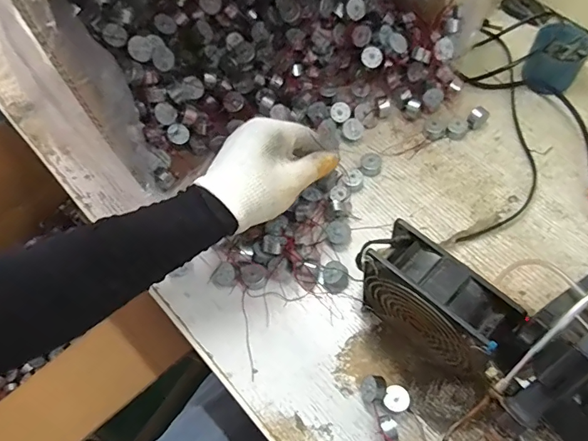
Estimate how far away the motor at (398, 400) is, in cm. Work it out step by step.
Edge pixels: (396, 384), (396, 413)
Real span ≈ 2.7 cm
Apparent span = 413 - 384 = 29 px
Focal length ≈ 440 px
Distance = focal length · real span / apparent span = 440 · 2.7 / 29 = 41.0 cm
